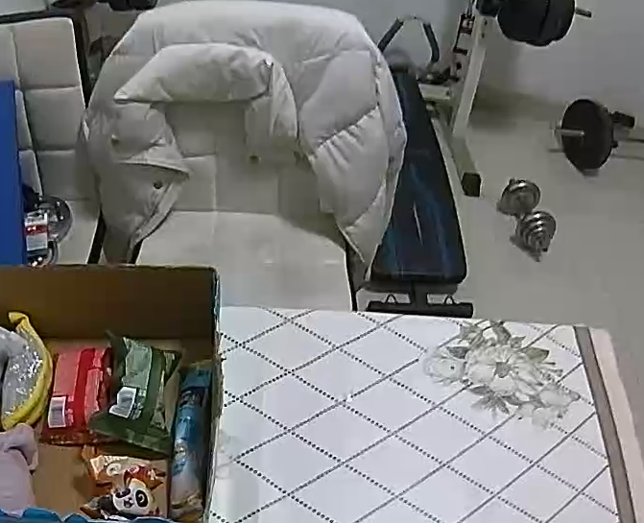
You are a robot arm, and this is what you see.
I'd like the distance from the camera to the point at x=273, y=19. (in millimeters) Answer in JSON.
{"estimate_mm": 961}
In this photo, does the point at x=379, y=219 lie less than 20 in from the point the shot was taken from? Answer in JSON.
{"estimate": false}
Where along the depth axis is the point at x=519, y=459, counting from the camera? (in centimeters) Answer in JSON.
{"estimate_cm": 56.4}
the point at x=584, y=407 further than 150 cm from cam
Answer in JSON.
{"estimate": false}
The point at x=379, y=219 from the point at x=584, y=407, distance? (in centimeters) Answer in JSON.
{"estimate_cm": 61.0}
